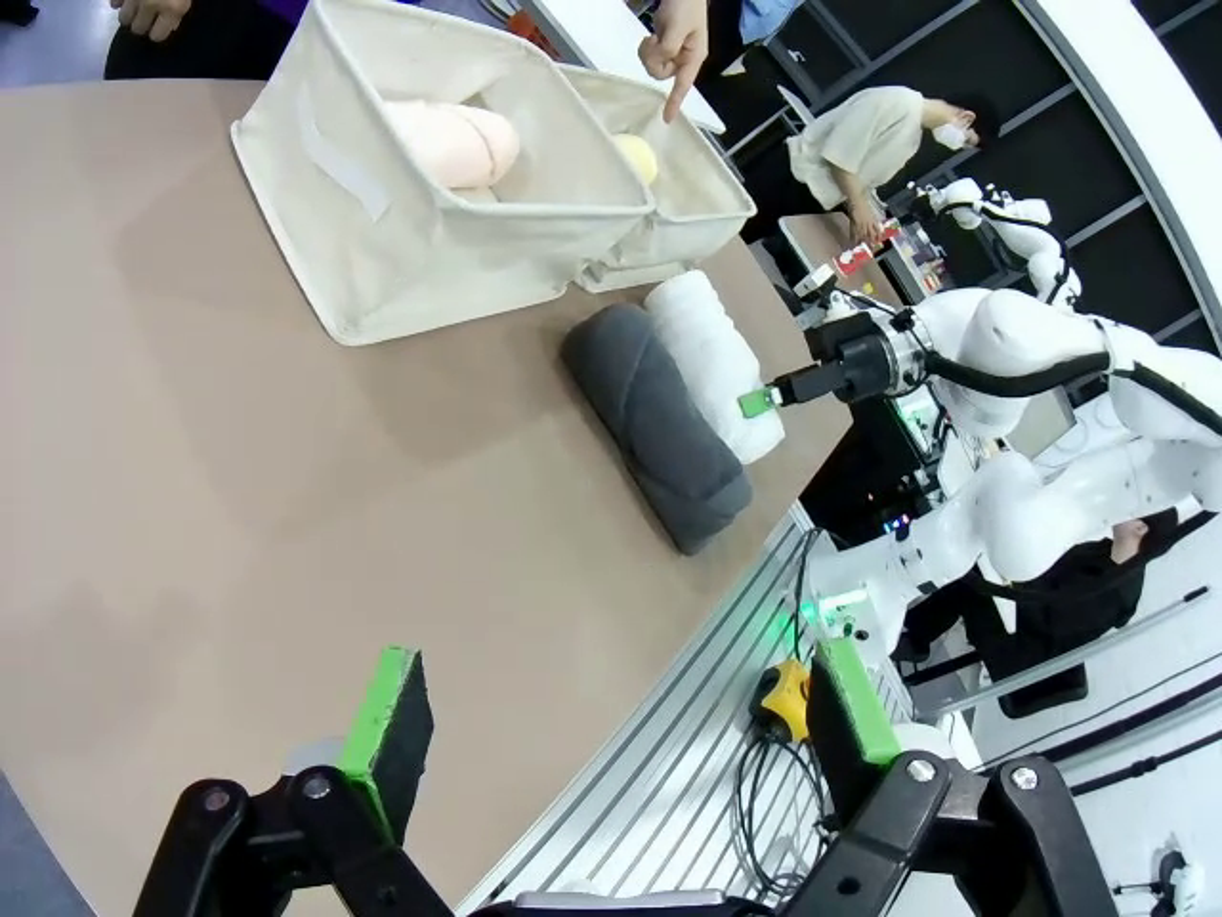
Measure the dark grey towel for me, longest side.

0.208m end to end.

Find the true width of the dark grey towel.

Close to 0.071m.

